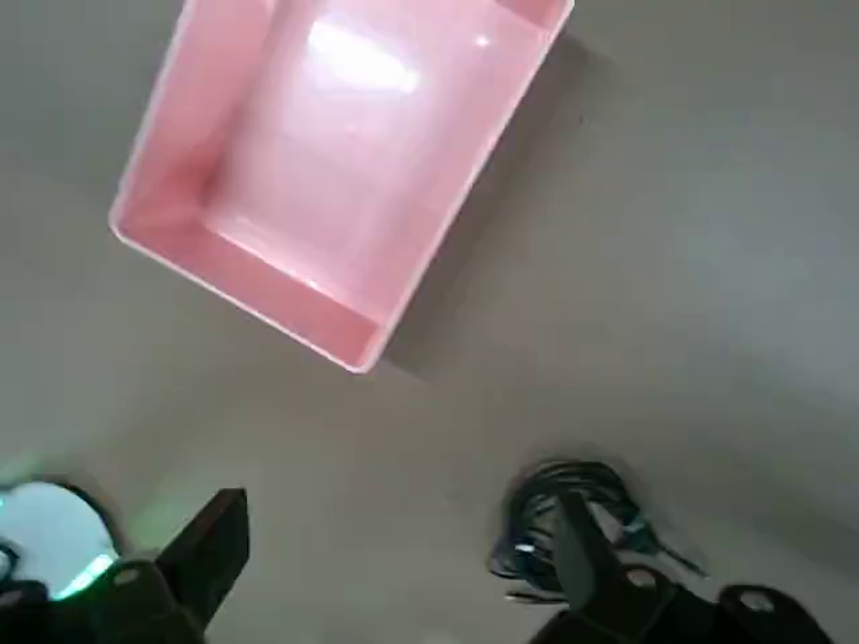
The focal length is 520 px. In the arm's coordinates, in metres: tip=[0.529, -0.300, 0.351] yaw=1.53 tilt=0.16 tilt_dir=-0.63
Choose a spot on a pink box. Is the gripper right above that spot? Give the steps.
Pink box: pixel (336, 160)
Going straight down, the gripper lands at: (461, 289)
Offset right in the image ≈ -0.115 m
Offset up in the image ≈ 0.117 m
Image right, in the arm's axes = (cos(yaw), sin(yaw)) = (cos(1.53), sin(1.53)) = (0.041, 0.999)
Image up, in the arm's axes = (-sin(yaw), cos(yaw)) = (-0.999, 0.041)
Move = offset right * image right + offset up * image up = -0.115 * (0.041, 0.999) + 0.117 * (-0.999, 0.041) = (-0.122, -0.110) m
Target = tip + move = (0.529, -0.300) + (-0.122, -0.110) = (0.407, -0.410) m
Length of the move = sqrt((-0.122)^2 + (-0.110)^2) = 0.164 m
Lined up (within 0.02 m)? 0.164 >= 0.02, so no
